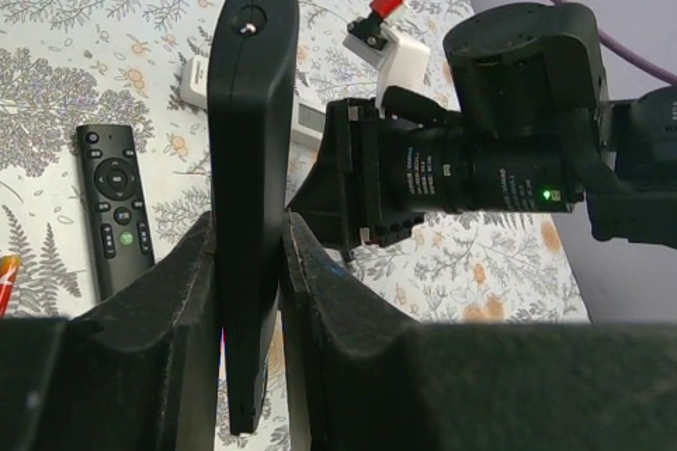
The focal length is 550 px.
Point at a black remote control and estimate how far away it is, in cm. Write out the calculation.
Pixel: (114, 188)
Endpoints: (87, 213), (145, 205)
Apparent size = sqrt((145 - 87)^2 + (213 - 205)^2) = 59 px
True size ≈ 3.7 cm
Distance = focal length * true size / apparent size = 550 * 3.7 / 59 = 34.5 cm
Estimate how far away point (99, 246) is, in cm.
34.3
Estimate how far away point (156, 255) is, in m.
0.376
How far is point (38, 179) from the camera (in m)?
0.347
